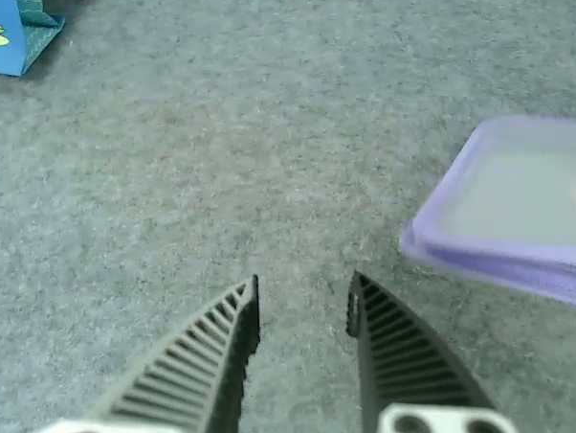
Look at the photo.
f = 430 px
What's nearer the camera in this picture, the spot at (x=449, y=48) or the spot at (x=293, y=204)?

the spot at (x=293, y=204)

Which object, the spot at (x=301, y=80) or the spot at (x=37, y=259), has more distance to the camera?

the spot at (x=301, y=80)

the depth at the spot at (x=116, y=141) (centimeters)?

roughly 36.2 cm

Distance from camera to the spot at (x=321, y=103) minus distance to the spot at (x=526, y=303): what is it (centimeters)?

roughly 7.2 cm

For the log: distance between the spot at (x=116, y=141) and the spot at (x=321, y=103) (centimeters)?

roughly 17.5 cm

